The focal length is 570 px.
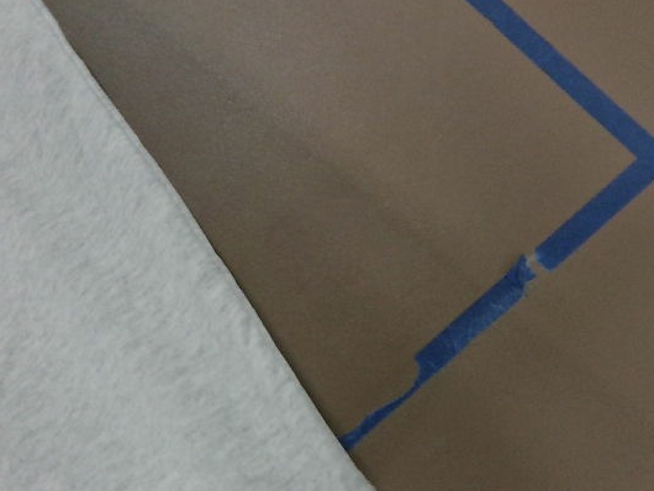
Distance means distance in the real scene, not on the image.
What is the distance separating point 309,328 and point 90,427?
9.5 cm

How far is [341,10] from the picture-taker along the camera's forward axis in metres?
0.245

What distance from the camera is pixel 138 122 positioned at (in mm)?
248

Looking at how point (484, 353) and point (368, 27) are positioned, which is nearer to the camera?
point (484, 353)

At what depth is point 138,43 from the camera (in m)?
0.257

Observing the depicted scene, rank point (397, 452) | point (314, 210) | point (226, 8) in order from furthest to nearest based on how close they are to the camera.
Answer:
point (226, 8) > point (314, 210) > point (397, 452)

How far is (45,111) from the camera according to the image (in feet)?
0.839

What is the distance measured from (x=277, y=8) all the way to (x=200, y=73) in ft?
0.144

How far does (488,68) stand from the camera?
9.08 inches

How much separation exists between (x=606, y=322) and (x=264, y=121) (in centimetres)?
15.4

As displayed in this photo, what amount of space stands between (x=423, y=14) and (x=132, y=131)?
0.439 ft

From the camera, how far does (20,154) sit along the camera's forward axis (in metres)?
0.254

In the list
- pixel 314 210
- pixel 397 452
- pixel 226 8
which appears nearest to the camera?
pixel 397 452

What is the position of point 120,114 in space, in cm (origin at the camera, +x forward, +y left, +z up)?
(25.0, 9.1, 5.8)

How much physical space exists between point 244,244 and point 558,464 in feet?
0.464

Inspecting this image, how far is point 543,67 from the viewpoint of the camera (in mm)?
227

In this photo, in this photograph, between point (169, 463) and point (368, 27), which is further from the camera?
point (368, 27)

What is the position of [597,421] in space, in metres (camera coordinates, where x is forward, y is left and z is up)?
(0.201, -0.095, -0.062)

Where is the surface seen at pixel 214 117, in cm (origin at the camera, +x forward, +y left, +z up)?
(24.4, 4.8, 5.5)

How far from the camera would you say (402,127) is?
0.758 ft

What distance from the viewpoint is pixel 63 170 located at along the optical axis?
0.817ft

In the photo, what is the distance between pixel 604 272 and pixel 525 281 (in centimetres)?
2.8

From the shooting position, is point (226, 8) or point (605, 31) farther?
point (226, 8)
